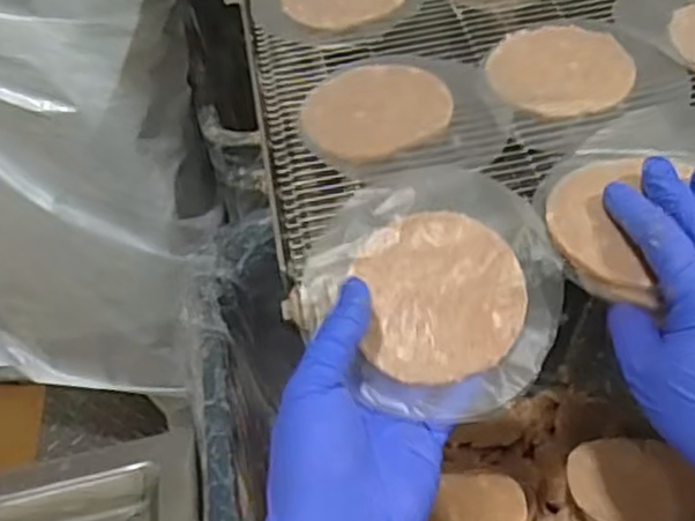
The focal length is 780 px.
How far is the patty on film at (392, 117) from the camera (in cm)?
45.7
